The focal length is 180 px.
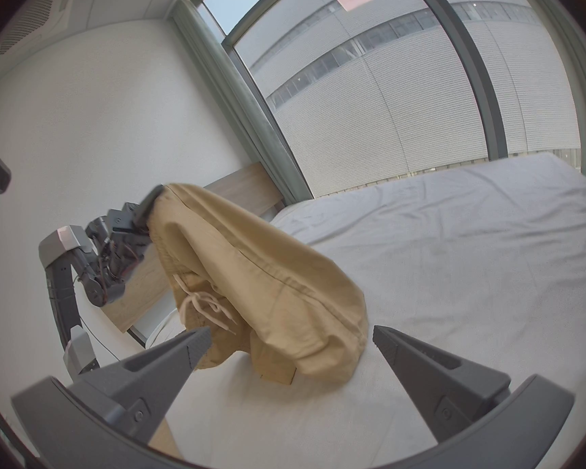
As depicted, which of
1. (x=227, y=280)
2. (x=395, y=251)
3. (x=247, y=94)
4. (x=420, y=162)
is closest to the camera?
(x=227, y=280)

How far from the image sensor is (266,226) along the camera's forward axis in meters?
0.267

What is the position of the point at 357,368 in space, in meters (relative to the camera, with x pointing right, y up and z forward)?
(0.115, -0.238, 0.253)

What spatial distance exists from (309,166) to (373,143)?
538 millimetres

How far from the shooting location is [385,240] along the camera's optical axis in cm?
53.2

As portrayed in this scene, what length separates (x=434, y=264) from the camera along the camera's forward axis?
13.73 inches

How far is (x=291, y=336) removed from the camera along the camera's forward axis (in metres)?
0.229

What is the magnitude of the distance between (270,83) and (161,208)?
153.4cm

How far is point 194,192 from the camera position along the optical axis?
0.237m

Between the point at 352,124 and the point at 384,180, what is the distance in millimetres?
448

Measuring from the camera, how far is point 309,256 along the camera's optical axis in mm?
285

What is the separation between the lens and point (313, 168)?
140.9 cm

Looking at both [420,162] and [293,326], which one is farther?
[420,162]

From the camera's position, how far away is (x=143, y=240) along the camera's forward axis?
8.66 inches

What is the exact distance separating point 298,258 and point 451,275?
1.141 feet

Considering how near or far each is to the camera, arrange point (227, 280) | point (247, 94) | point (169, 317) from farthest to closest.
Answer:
point (247, 94) > point (169, 317) > point (227, 280)

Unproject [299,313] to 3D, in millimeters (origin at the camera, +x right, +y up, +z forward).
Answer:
(9, -117, 248)

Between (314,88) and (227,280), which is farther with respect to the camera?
(314,88)

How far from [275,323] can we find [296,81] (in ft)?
4.985

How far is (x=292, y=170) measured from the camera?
1351 mm

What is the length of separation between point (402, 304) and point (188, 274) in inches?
15.95

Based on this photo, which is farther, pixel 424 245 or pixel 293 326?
pixel 424 245

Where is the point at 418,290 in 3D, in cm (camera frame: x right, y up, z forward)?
(27.4, -12.0, 32.2)
